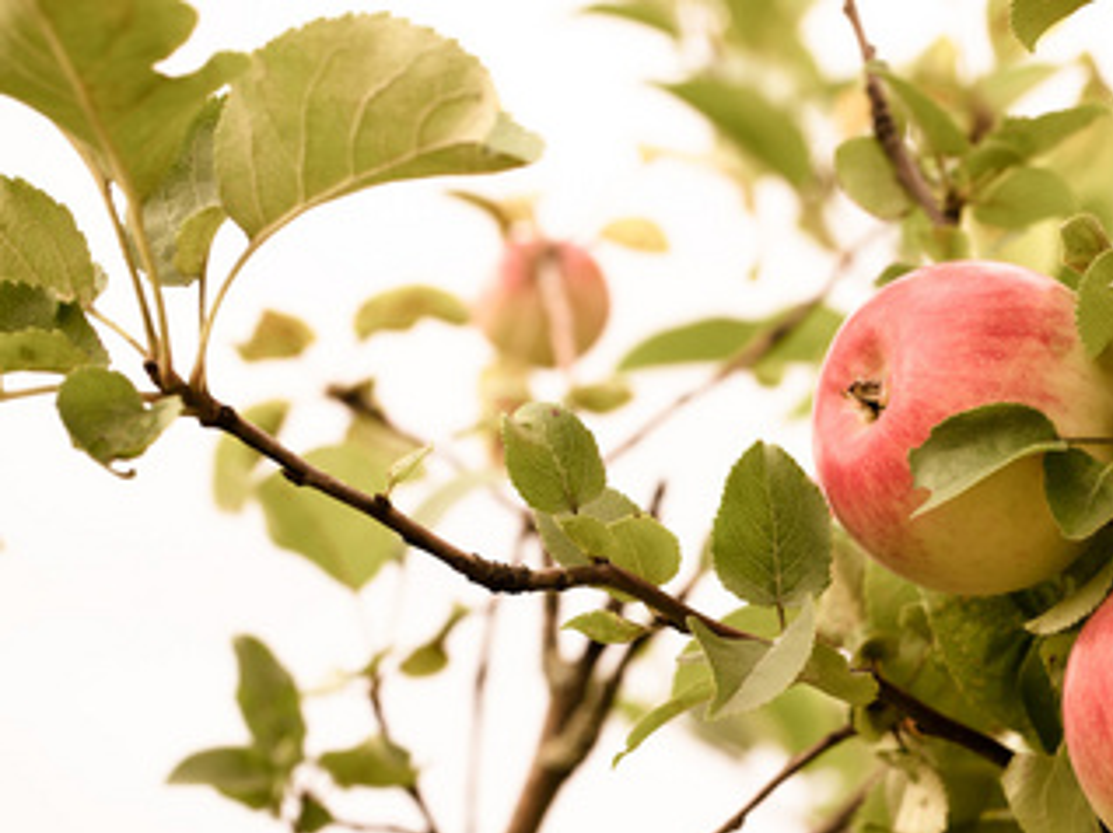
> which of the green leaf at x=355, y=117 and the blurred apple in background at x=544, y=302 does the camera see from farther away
the blurred apple in background
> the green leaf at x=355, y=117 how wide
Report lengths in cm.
3.9 cm
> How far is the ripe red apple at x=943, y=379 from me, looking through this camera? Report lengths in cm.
56.6 cm
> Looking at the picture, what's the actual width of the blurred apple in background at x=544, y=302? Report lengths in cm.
6.0 cm
